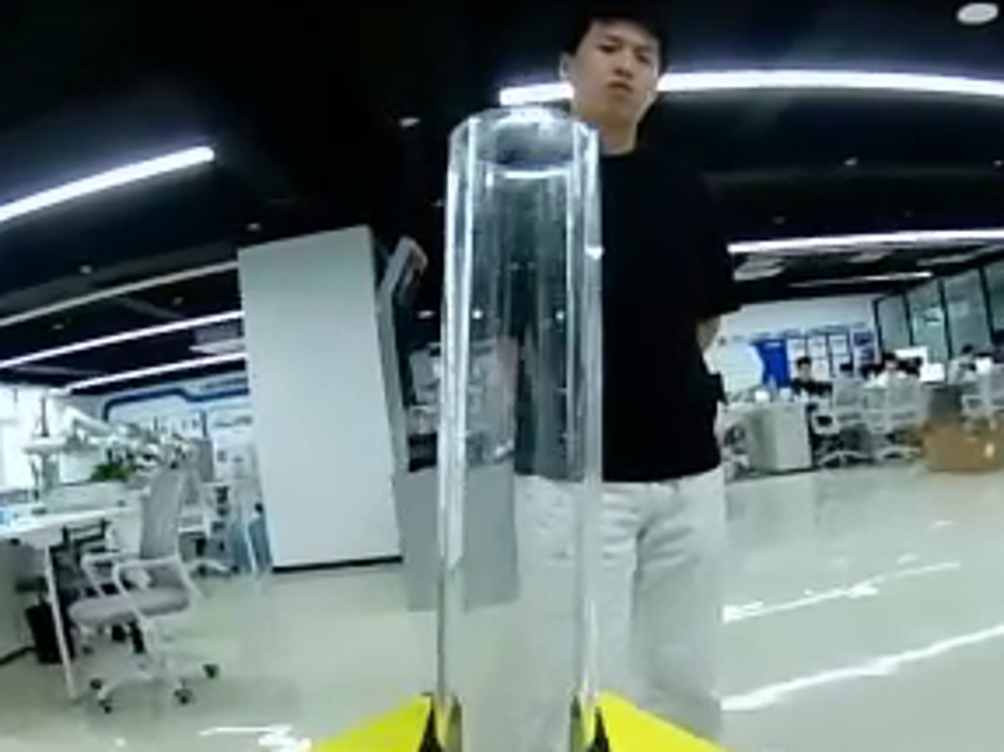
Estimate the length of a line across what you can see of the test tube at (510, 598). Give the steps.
True size ≈ 1.9 cm
Edge pixels: (439, 598), (592, 598)
Size in the image = 592 - 439 = 153 px
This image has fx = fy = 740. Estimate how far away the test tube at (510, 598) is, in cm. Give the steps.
Distance from the camera = focal length · true size / size in the image = 740 · 1.9 / 153 = 9.2 cm
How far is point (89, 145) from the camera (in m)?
3.137
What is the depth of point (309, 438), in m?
4.928
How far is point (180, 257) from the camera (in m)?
4.996
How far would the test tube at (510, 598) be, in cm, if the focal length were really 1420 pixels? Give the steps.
Distance from the camera = focal length · true size / size in the image = 1420 · 1.9 / 153 = 17.6 cm
